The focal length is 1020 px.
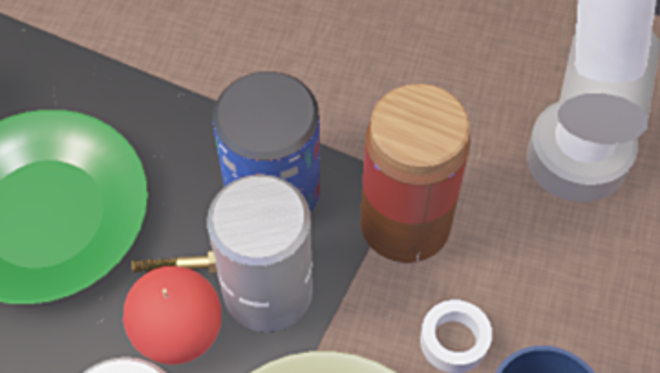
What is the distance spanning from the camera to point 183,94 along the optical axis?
0.846 m

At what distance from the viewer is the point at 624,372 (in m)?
0.730

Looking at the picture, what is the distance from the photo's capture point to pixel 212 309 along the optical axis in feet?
2.289

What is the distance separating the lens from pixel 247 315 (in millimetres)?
714

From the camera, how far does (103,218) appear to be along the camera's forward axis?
78.2 centimetres

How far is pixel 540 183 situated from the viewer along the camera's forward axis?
79.9 cm

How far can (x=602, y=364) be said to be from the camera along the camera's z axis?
73.2 centimetres

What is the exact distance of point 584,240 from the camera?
781mm
